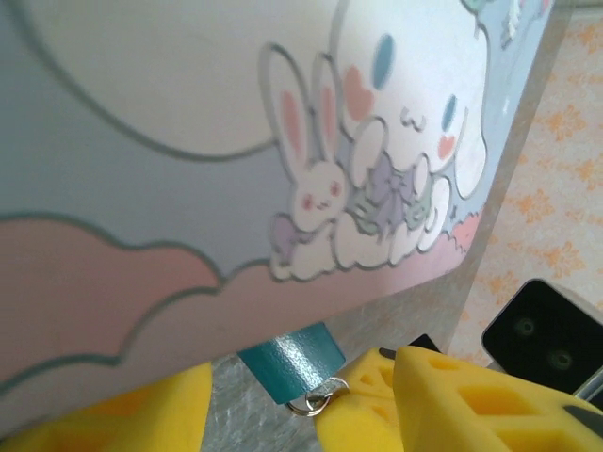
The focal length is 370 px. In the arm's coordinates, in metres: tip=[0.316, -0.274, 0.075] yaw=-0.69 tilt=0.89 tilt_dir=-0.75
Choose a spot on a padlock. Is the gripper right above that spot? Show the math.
Padlock: pixel (290, 358)
Spot straight below the gripper: (288, 355)
Gap right in the picture: about 0.001 m
Gap up in the picture: about -0.001 m
Picture right, in the arm's axes = (cos(yaw), sin(yaw)) = (cos(-0.69), sin(-0.69)) = (0.771, -0.637)
Picture up, in the arm's axes = (-sin(yaw), cos(yaw)) = (0.637, 0.771)
Move = gap right * picture right + gap up * picture up = 0.001 * (0.771, -0.637) + (-0.001) * (0.637, 0.771) = (0.000, -0.001) m
New position = tip + move = (0.316, -0.274) + (0.000, -0.001) = (0.316, -0.275) m
Length of the move = sqrt(0.000^2 + (-0.001)^2) = 0.001 m
Lined up (within 0.02 m)? 0.001 < 0.02, so yes
